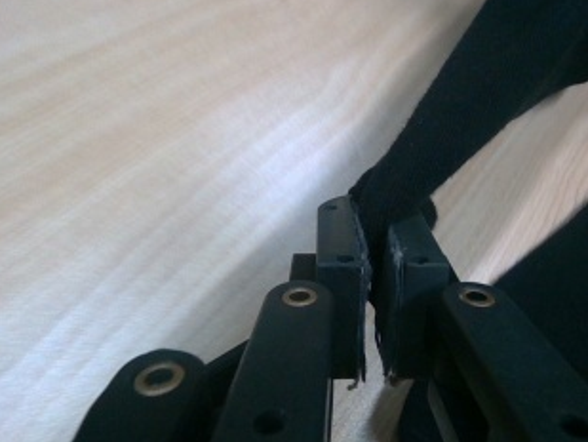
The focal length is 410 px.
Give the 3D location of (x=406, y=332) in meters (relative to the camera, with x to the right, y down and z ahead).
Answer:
(0.022, 0.022, 0.078)

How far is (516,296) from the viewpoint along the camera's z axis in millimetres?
138

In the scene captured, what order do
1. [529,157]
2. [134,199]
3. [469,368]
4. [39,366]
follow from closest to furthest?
[469,368] < [39,366] < [134,199] < [529,157]

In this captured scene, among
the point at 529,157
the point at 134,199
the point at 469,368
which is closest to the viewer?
the point at 469,368

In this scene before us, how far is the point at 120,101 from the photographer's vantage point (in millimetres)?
165

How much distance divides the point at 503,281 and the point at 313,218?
7.1 centimetres

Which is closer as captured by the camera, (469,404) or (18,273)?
(469,404)

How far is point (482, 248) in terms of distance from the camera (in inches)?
5.80

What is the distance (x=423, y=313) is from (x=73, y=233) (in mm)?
115

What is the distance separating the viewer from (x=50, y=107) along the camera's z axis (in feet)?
0.527

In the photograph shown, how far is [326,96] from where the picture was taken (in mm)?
175

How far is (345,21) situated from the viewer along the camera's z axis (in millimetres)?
197

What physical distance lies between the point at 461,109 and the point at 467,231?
0.067 metres

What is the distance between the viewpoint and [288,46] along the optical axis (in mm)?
186

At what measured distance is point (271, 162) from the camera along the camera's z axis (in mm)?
157

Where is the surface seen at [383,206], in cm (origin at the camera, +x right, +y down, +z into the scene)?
(2.1, -0.3, 9.7)

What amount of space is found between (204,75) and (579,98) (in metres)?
0.176

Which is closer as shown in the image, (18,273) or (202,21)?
(18,273)

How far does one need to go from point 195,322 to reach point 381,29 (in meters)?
0.160

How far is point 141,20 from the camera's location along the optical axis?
18.6 centimetres

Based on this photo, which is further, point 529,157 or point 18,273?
point 529,157

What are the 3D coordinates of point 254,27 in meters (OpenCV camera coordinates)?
(-0.018, -0.088, 0.190)

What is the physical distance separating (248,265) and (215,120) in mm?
62
